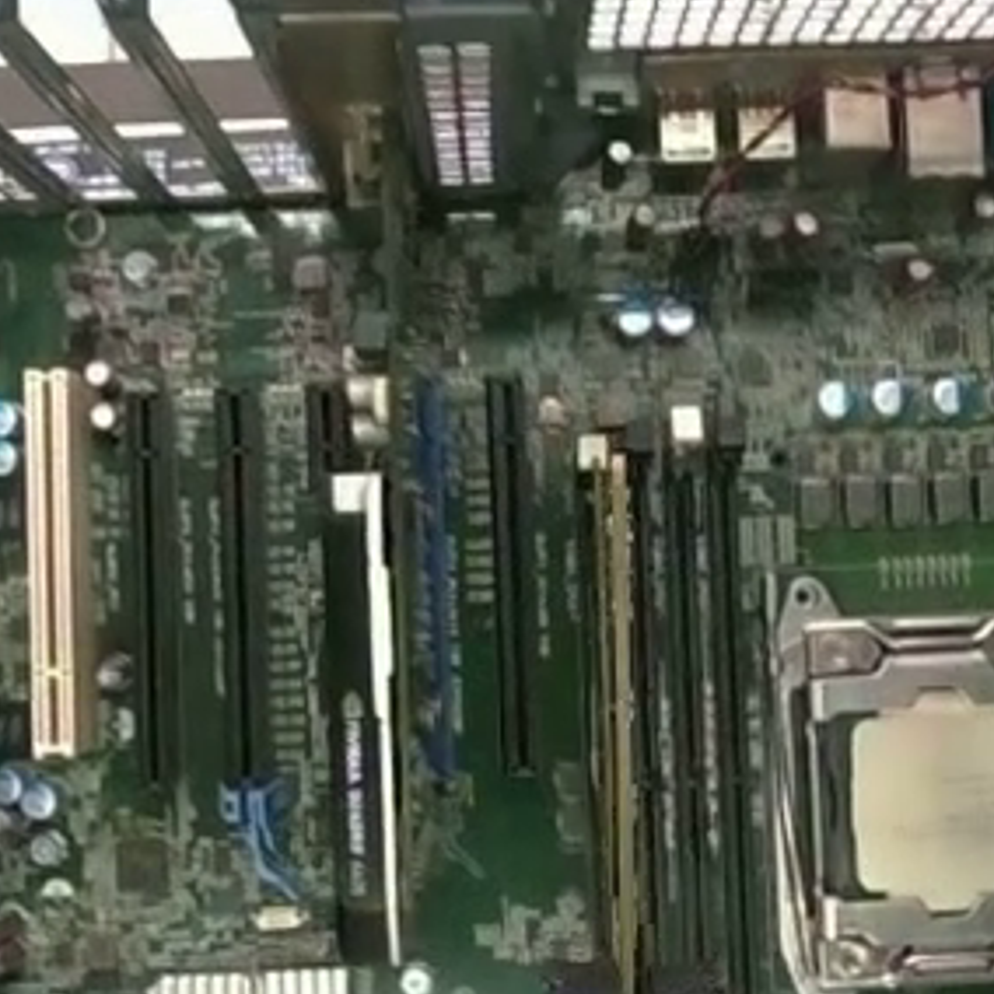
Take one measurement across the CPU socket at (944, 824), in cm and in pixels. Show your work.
Actual size ≈ 8.3 cm
Edge pixels: (933, 616), (954, 983)
Apparent size = sqrt((954 - 933)^2 + (983 - 616)^2) = 368 px
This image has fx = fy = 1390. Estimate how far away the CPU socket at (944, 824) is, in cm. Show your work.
Depth = focal length * actual size / apparent size = 1390 * 8.3 / 368 = 31.4 cm
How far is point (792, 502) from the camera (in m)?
0.32
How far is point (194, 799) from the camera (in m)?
0.32
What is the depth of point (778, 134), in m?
0.31
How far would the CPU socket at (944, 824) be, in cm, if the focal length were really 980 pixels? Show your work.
Depth = focal length * actual size / apparent size = 980 * 8.3 / 368 = 22.1 cm
